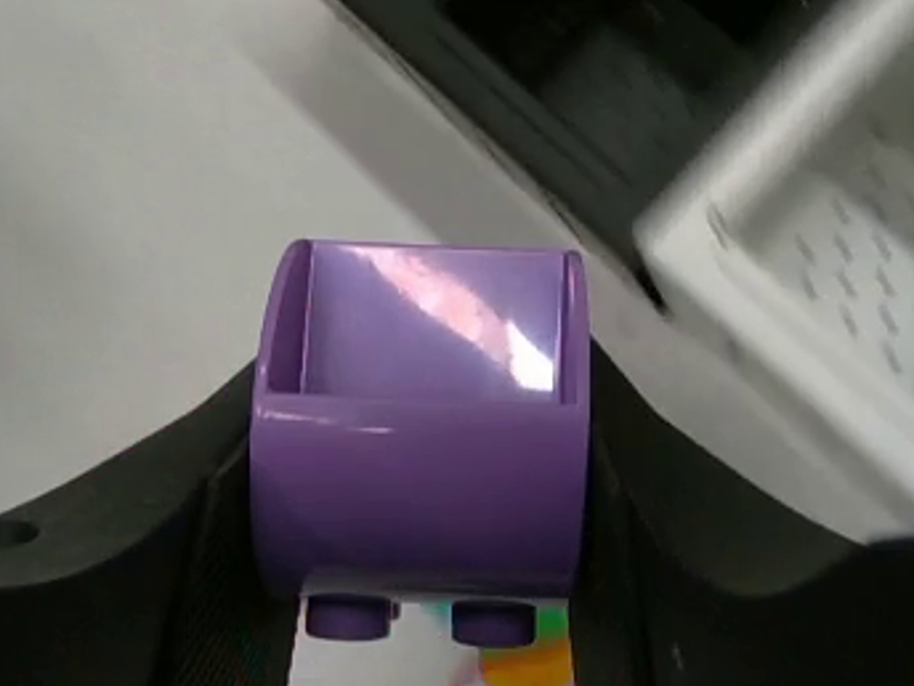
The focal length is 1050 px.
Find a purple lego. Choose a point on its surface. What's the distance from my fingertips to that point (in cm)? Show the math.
Where the fingertips would meet: pixel (440, 344), depth ≈ 14.9 cm
Purple lego: pixel (421, 378), depth ≈ 11.5 cm
Ahead = object depth - fingertip depth = 11.5 - 14.9 = -3.4 cm
Right of the fingertips ≈ -0.1 cm
Down from the fingertips ≈ 0.0 cm
Distance = √(ahead² + right² + down²) = √((-3.4)² + (-0.1)² + 0.0²) = 3.4 cm
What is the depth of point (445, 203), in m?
0.409
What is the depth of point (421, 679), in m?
0.377
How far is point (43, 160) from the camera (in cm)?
45.9
